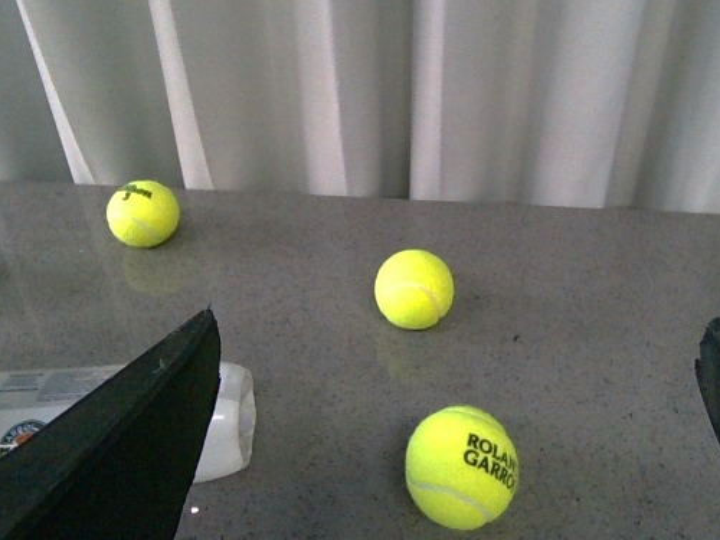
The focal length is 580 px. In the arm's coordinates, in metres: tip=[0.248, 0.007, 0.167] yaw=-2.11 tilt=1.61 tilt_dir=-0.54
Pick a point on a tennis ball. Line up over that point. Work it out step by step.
Tennis ball: at (461, 457)
Going straight down, the gripper lands: below the image
Error right in the image ≈ 0.019 m
Error up in the image ≈ 0.140 m
Image right, in the arm's axes = (cos(yaw), sin(yaw)) = (cos(-2.11), sin(-2.11)) = (-0.513, -0.858)
Image up, in the arm's axes = (-sin(yaw), cos(yaw)) = (0.858, -0.513)
Move = error right * image right + error up * image up = 0.019 * (-0.513, -0.858) + 0.140 * (0.858, -0.513) = (0.110, -0.088) m
Goal = tip + move = (0.248, 0.007) + (0.110, -0.088) = (0.358, -0.081) m
Length of the move = sqrt(0.110^2 + (-0.088)^2) = 0.141 m
Lined up already (within 0.02 m)? 0.141 >= 0.02, so no
